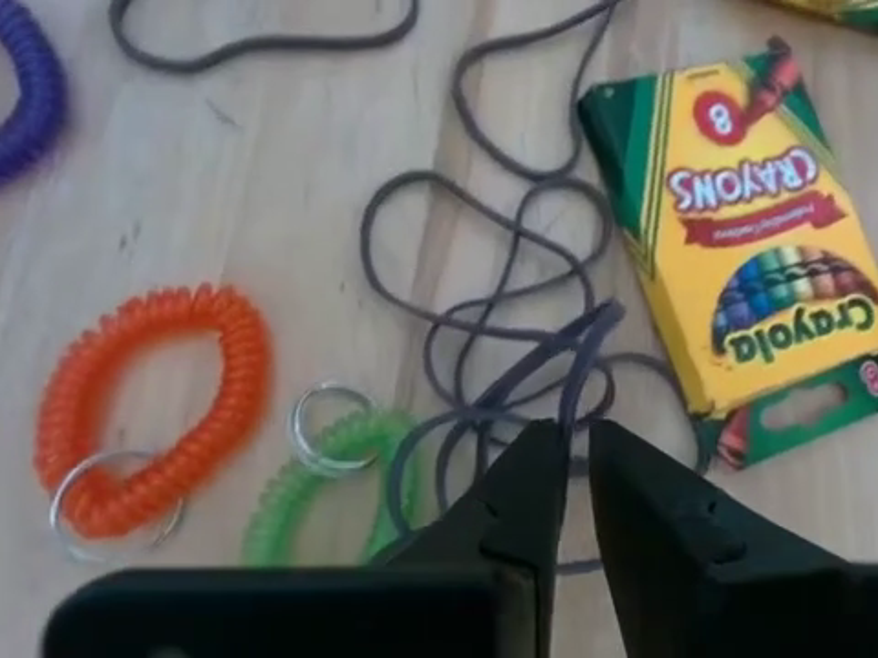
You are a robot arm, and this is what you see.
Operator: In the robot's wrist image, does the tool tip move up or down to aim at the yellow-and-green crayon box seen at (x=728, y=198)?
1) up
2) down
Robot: 1
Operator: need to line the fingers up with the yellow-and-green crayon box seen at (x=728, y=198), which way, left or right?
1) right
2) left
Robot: 1
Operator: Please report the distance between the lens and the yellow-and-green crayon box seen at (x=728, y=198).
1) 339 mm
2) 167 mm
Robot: 2
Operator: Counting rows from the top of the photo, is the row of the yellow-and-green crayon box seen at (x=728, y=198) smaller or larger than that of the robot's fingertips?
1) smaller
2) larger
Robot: 1
